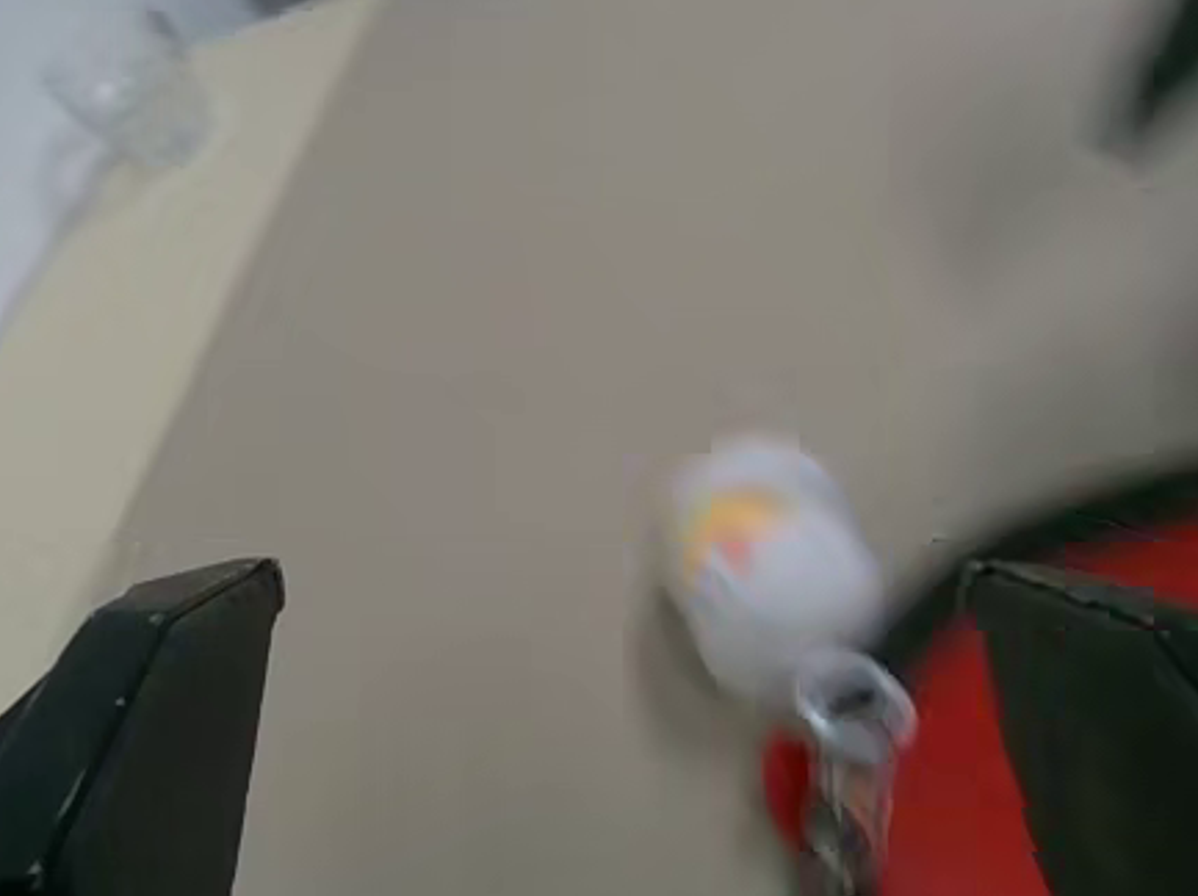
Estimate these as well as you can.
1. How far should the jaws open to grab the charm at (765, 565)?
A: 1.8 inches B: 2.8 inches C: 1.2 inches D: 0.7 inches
A
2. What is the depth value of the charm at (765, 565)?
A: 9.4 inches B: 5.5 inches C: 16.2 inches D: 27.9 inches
A
